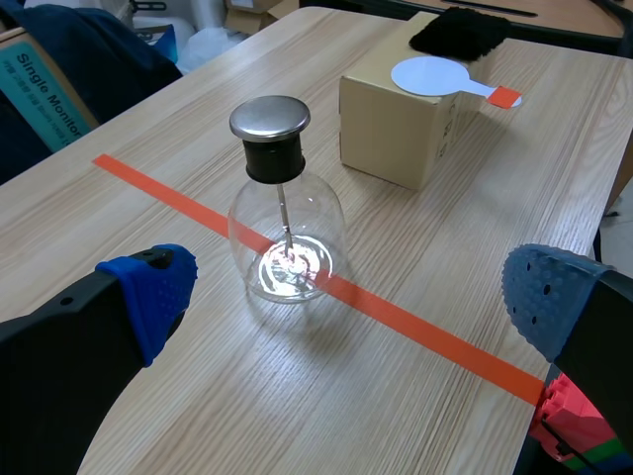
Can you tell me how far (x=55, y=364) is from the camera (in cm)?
6.7

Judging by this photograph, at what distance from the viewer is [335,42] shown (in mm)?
636

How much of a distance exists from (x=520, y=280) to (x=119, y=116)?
590mm

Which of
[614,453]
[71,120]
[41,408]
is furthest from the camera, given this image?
[71,120]

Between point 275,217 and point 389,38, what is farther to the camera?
point 389,38

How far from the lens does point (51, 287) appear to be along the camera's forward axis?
0.361 m

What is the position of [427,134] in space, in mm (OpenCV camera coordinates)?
(97, -100, 348)

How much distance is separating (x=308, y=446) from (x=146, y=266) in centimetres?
21.5

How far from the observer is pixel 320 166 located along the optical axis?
439mm

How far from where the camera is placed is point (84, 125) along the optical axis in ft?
1.861

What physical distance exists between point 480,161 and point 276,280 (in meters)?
0.272

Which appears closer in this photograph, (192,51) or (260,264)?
(260,264)

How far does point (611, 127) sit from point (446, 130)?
22.4cm

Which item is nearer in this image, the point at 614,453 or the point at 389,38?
the point at 614,453

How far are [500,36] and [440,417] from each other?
358 millimetres

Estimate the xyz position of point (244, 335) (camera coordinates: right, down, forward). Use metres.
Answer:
(-0.060, 0.073, 0.314)

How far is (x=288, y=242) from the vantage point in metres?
0.280

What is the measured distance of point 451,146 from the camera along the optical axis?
0.434 metres

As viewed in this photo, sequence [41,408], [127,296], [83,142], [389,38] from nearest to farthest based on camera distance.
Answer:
[41,408] → [127,296] → [389,38] → [83,142]

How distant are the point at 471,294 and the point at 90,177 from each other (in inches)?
17.35

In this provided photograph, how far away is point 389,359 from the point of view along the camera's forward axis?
292 millimetres

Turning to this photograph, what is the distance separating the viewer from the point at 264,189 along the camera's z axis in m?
0.263

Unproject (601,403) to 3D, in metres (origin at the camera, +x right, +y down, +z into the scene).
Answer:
(0.060, 0.034, 0.082)
